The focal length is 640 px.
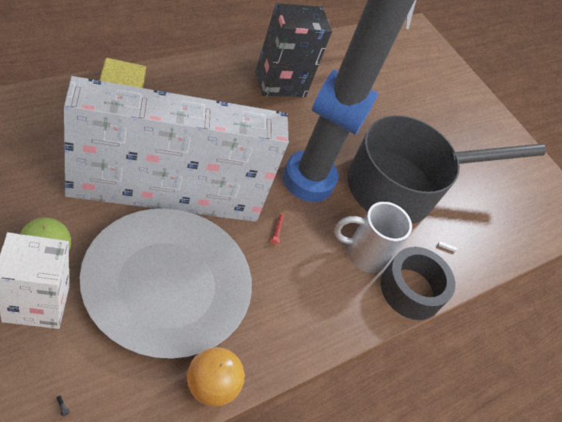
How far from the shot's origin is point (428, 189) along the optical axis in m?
1.16

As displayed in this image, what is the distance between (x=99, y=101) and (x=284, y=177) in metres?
0.36

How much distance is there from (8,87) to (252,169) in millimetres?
452

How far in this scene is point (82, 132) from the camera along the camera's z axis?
33.29 inches

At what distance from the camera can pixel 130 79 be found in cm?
108.1

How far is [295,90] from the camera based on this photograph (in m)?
1.20

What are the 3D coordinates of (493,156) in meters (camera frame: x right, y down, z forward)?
(0.369, -0.095, 1.105)

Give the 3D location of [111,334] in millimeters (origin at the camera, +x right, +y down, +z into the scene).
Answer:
(-220, 161, 830)

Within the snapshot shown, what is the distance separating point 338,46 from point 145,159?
610mm

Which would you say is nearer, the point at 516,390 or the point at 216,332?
the point at 216,332

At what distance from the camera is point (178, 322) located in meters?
0.88

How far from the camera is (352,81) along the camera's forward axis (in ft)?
2.87

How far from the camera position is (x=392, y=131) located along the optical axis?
1143mm

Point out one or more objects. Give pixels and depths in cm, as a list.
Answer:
- plate (165, 283): 91.2 cm
- bolt (277, 229): 101.1 cm
- pot (414, 165): 118.5 cm
- box (169, 149): 87.7 cm

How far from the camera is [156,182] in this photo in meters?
0.93

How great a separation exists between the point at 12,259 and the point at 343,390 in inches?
51.35

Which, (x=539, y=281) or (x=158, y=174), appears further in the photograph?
(x=539, y=281)

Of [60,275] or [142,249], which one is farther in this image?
[142,249]
